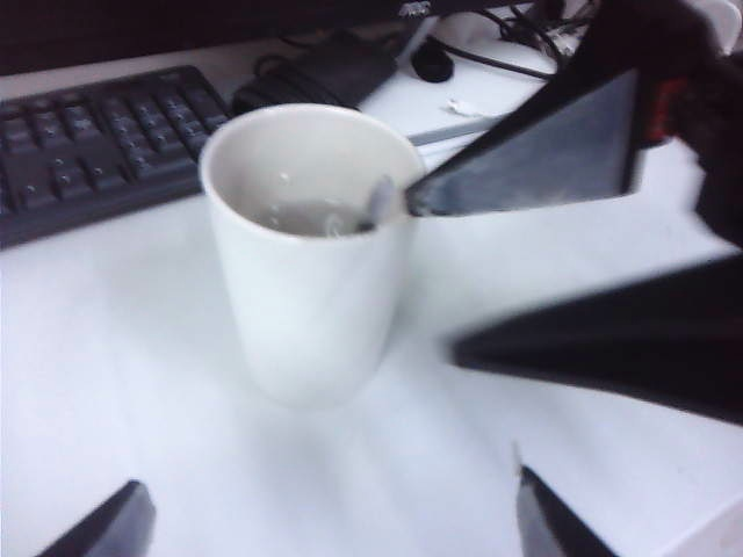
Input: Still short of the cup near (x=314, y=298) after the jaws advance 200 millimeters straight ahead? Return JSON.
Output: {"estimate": false}
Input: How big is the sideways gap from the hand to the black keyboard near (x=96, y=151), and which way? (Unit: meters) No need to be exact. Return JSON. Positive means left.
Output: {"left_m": 0.17}
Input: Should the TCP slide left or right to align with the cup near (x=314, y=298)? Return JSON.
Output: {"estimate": "left"}
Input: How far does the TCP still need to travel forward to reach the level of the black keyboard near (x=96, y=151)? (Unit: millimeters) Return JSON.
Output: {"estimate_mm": 255}
